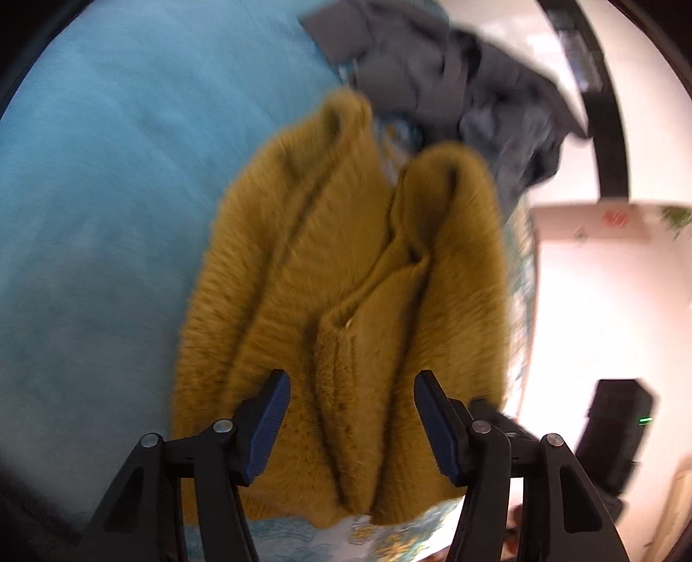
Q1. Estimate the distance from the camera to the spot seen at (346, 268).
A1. 14.7 cm.

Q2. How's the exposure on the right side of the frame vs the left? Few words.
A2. right side much brighter

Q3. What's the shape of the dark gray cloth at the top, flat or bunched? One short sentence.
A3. It's bunched up in an irregular, crumpled shape.

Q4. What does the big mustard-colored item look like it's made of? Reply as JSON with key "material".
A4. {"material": "fabric"}

